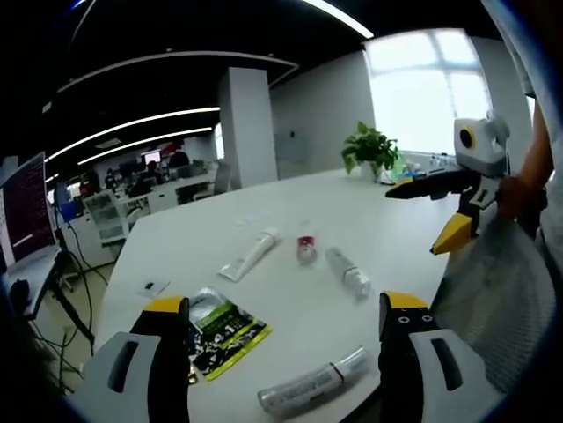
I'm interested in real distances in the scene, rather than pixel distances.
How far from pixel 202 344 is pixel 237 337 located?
5.1cm

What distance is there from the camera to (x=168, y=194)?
1974mm

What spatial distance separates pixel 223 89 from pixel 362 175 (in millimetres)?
2885

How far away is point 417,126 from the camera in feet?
5.554

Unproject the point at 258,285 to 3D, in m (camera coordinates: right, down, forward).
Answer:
(-0.048, 0.131, 0.314)

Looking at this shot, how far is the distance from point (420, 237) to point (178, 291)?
569 millimetres

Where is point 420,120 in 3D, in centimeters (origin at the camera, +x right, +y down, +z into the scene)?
(165.6, -111.8, 163.7)

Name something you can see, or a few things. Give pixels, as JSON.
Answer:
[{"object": "clear cylindrical bottle", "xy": [313, 382]}]

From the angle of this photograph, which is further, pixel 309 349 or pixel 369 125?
pixel 369 125

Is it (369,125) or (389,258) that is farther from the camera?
(369,125)

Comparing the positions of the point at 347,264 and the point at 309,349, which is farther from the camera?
the point at 347,264

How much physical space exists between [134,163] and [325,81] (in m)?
4.811

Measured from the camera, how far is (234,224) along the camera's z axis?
617mm

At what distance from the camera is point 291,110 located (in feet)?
10.790

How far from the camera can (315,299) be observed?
10.52 inches

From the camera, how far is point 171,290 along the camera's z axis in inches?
11.73

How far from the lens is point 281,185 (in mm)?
1214

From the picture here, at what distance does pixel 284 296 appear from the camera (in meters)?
0.282
